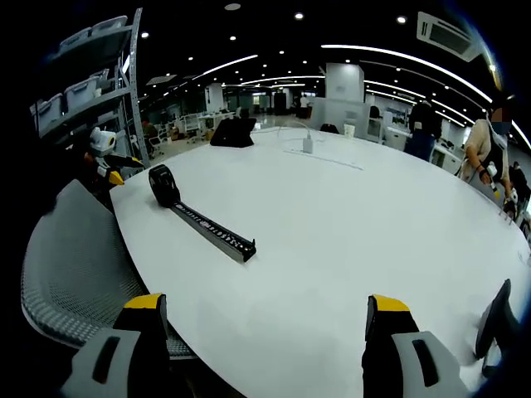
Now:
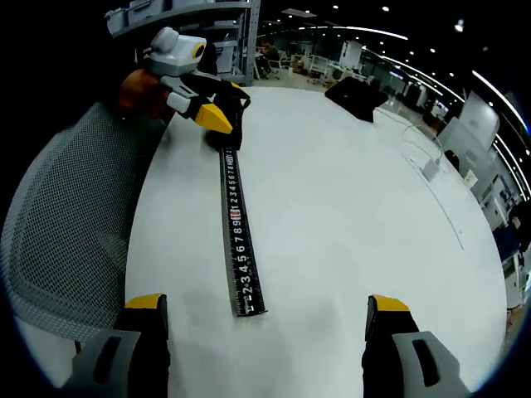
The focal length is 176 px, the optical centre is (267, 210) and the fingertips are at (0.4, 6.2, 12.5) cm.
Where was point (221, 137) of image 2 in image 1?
[165, 196]
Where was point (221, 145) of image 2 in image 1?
[167, 202]
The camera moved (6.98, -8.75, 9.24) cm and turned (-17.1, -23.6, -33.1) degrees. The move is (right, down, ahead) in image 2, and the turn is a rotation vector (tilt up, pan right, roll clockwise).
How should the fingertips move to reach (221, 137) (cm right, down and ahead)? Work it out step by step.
Match in image 1: (165, 196)
Lens distortion: too large to triangulate
Depth ≈ 24.5 cm
Right of the camera ≈ -7.0 cm
Down from the camera ≈ -11.2 cm
Offset = (right, down, depth) - fingertips = (-7.0, -11.2, 24.5) - (0.4, 6.2, 12.5) = (-7.4, -17.4, 12.0) cm
If I closed now, would that point be between the fingertips? no
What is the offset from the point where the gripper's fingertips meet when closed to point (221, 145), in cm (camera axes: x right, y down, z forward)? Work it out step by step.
Match in image 1: (167, 202)
Lens distortion: too large to triangulate
Depth ≈ 25.3 cm
Right of the camera ≈ -7.1 cm
Down from the camera ≈ -10.1 cm
Offset = (right, down, depth) - fingertips = (-7.1, -10.1, 25.3) - (0.4, 6.2, 12.5) = (-7.5, -16.3, 12.8) cm
If I closed now, would that point be between the fingertips? no
